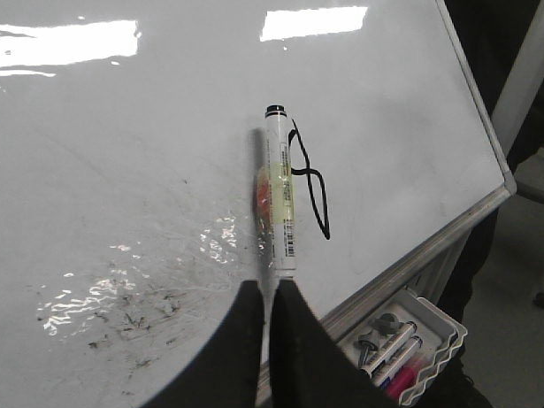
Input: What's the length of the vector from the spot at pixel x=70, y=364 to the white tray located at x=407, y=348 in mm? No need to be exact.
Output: 415 mm.
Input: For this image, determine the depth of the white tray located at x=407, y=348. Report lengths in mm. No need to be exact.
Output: 519 mm.
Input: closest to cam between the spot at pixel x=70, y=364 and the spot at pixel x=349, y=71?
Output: The spot at pixel x=70, y=364.
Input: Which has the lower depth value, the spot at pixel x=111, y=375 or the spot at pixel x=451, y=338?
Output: The spot at pixel x=111, y=375.
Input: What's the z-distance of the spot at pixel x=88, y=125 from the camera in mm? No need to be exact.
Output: 218 mm.
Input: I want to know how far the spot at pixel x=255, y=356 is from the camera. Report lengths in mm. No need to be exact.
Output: 79 mm.
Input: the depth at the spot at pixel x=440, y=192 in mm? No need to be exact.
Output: 473 mm.
